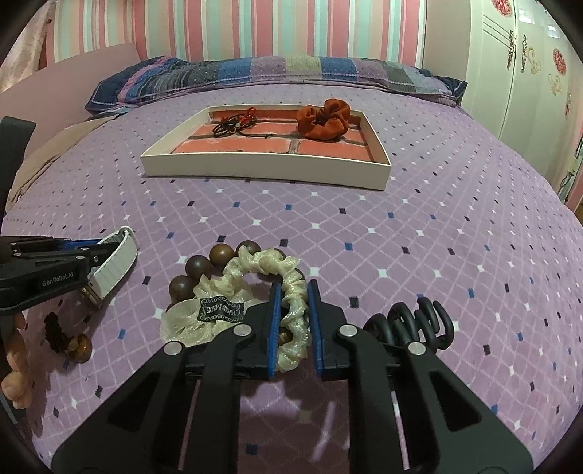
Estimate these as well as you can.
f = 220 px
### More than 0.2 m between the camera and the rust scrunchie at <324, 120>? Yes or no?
Yes.

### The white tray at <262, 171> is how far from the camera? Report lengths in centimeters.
25.1 cm.

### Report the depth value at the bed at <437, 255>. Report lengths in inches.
6.8 in.

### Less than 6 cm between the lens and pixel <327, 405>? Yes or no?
No.

